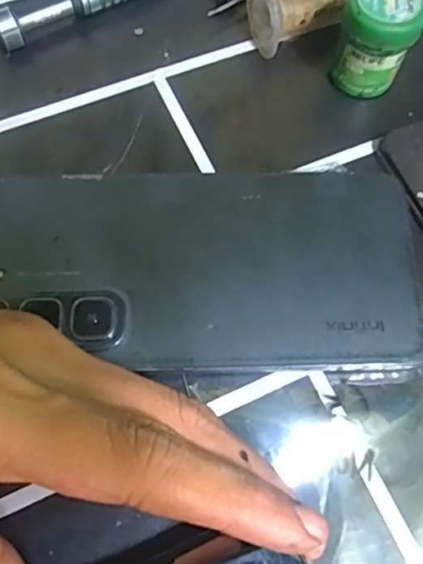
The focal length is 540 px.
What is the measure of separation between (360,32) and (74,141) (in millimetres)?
121

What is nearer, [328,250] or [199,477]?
[199,477]

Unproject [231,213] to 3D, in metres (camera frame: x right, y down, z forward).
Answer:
(0.008, -0.025, 0.198)

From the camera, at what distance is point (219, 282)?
189 millimetres

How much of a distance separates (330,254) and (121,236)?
0.07 metres

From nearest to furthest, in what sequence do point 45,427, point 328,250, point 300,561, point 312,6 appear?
point 45,427, point 300,561, point 328,250, point 312,6

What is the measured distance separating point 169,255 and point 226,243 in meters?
0.02

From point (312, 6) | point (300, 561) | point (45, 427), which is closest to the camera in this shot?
point (45, 427)

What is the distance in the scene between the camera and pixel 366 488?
0.575 ft

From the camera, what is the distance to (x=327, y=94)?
0.24m

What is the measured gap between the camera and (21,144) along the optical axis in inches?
8.61

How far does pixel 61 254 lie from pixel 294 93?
4.92 inches

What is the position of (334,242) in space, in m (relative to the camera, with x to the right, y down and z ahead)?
(0.045, -0.014, 0.195)

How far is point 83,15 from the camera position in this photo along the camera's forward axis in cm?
24.3

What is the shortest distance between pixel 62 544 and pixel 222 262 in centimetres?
10.2

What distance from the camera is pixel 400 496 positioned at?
0.573 ft

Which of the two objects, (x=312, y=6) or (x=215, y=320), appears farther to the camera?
(x=312, y=6)

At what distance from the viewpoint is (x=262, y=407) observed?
0.603 feet

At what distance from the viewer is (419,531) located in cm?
17.1

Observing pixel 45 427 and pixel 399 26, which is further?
pixel 399 26

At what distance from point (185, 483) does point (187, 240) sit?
0.10 meters

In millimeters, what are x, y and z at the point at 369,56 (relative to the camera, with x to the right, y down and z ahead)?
(64, -91, 213)

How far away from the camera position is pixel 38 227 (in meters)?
0.19
